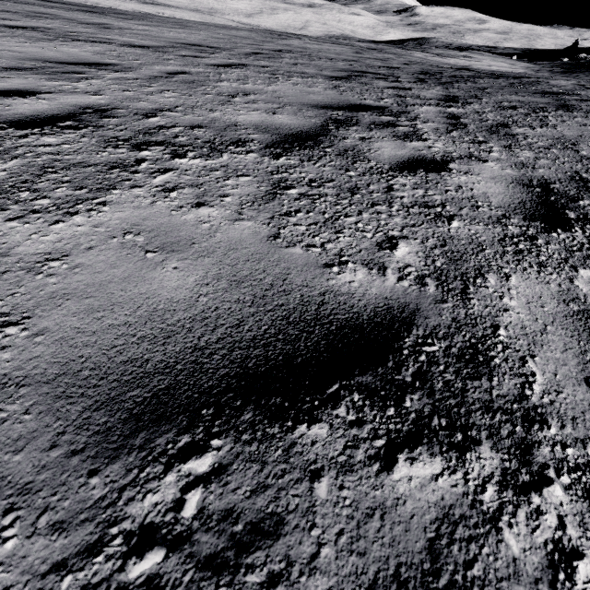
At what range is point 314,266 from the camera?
1464 mm

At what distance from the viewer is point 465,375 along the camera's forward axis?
1.09 meters

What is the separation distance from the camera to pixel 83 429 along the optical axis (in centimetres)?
84

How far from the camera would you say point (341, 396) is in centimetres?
98

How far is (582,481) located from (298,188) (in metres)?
1.95

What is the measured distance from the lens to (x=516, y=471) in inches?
34.4

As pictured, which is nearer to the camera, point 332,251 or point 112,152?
point 332,251

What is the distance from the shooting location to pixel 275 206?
1.86 m

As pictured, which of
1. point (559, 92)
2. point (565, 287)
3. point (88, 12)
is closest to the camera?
point (565, 287)

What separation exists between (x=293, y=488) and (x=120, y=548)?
414 mm

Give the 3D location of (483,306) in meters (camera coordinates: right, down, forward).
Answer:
(0.88, 0.05, 1.38)

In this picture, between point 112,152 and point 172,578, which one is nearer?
point 172,578

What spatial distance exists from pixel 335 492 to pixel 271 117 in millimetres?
3527

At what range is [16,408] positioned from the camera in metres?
0.86

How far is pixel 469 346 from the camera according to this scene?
3.93ft

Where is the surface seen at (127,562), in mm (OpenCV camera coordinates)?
(-371, 594, 654)

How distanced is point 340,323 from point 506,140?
3851 mm

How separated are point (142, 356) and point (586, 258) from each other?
2451mm

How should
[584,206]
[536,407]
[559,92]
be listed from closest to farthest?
[536,407] → [584,206] → [559,92]

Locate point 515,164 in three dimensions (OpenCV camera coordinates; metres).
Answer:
(2.20, -1.30, 2.93)

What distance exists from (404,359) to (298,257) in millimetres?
703

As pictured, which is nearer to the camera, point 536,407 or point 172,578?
point 172,578

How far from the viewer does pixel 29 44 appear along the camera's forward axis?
15.6ft
